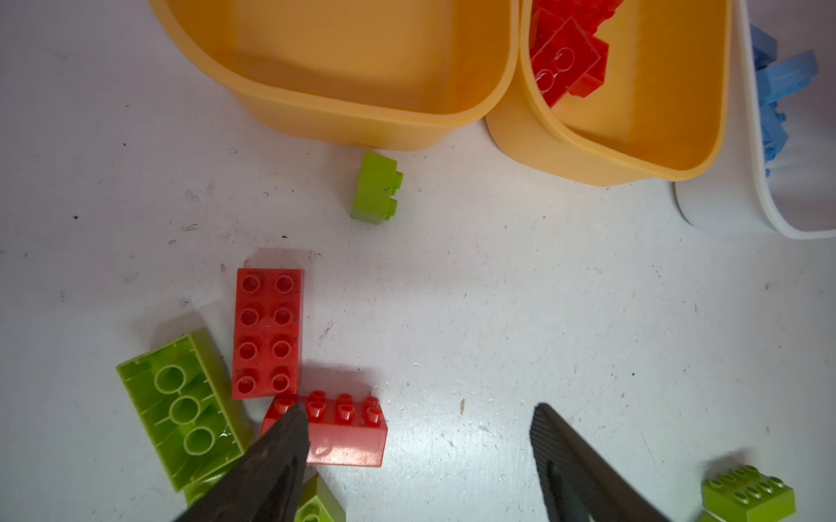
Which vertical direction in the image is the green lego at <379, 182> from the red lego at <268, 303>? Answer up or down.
up

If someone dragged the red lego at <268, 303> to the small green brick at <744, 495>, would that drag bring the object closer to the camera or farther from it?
farther

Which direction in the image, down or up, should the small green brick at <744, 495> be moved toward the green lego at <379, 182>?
up

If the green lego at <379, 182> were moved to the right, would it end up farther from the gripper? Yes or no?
no

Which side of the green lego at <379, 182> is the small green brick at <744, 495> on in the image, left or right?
right

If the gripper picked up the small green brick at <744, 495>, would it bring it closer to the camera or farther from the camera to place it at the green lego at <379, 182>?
closer

